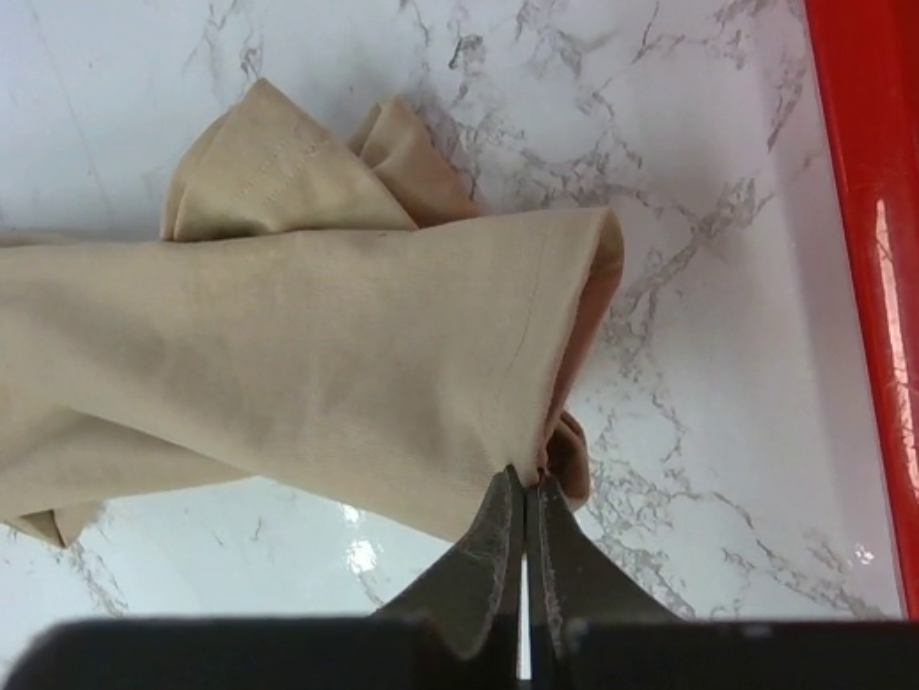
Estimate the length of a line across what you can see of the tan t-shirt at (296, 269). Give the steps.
True size ≈ 11.4 cm
Edge pixels: (295, 105), (298, 486)
Size in the image = sqrt((298 - 295)^2 + (486 - 105)^2) = 381 px
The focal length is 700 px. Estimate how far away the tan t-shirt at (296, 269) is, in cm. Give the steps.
Distance from the camera = focal length * true size / size in the image = 700 * 11.4 / 381 = 20.9 cm
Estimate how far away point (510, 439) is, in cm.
16.2
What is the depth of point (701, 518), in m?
0.238
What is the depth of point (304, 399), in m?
0.215
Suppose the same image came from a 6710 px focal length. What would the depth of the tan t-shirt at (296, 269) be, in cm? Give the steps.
Distance from the camera = focal length * true size / size in the image = 6710 * 11.4 / 381 = 200.8 cm
